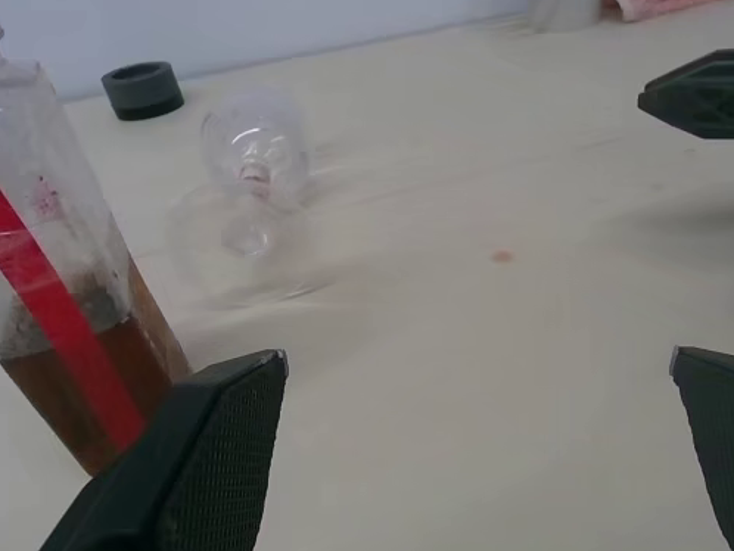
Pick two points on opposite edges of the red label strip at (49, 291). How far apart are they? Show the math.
Real span ≈ 1.3 cm
Opposite edges: (26, 307), (63, 282)
Span in pixels = √((63 − 26)² + (307 − 282)²) = 45 px
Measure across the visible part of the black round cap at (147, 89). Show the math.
Real span ≈ 6.1 cm
Opposite edges: (111, 101), (175, 80)
Span in pixels = √((175 − 111)² + (101 − 80)²) = 67 px
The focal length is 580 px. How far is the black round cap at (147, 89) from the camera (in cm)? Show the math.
Distance = focal length × real span / span in pixels = 580 × 6.1 / 67 = 52.8 cm
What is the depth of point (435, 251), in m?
0.31
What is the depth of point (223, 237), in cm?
33.8
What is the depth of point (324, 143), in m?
0.44
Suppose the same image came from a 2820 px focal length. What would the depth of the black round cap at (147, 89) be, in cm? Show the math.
Distance = focal length × real span / span in pixels = 2820 × 6.1 / 67 = 256.7 cm
